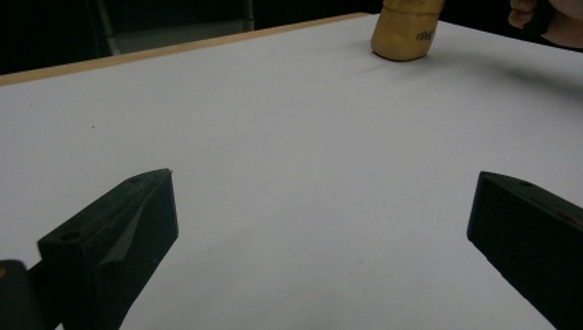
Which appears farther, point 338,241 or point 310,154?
point 310,154

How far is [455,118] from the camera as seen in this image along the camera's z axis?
0.290 m

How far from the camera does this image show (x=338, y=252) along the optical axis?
6.55 inches

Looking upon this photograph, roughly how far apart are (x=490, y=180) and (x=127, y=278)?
0.095 metres

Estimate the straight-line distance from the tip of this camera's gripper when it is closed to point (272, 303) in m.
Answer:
0.068

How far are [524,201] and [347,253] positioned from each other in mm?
106

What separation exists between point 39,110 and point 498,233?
349 mm

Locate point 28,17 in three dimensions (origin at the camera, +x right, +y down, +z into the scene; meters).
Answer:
(-1.110, -0.624, 1.250)

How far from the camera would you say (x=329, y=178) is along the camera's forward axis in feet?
0.706

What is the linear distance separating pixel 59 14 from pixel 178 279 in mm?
1710

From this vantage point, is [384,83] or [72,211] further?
[384,83]

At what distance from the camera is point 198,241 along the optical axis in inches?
6.59

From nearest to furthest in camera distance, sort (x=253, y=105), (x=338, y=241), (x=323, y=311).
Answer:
(x=323, y=311), (x=338, y=241), (x=253, y=105)

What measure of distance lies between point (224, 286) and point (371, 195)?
0.363 feet

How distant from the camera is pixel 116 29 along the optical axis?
1431mm

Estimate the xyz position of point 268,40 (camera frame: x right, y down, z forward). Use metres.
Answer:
(-0.036, -0.192, 0.456)

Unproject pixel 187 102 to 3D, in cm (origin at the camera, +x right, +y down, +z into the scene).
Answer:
(-10.3, -6.2, 29.4)

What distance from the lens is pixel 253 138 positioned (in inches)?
9.86

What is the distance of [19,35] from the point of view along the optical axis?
4.073ft

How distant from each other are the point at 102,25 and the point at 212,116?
148.3 cm

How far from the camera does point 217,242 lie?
0.167m

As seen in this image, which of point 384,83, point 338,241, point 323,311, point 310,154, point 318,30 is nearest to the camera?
point 323,311

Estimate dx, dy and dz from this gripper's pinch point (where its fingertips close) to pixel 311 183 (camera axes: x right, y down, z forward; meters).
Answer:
(0.004, 0.005, 0.096)

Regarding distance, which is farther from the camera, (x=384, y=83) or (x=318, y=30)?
(x=318, y=30)

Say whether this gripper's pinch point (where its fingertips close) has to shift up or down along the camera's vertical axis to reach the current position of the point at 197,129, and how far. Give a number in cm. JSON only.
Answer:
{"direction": "up", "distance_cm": 3.8}

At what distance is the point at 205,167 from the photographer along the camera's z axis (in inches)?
8.58

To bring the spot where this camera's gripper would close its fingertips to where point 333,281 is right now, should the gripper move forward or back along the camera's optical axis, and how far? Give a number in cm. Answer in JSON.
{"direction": "forward", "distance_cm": 3.9}
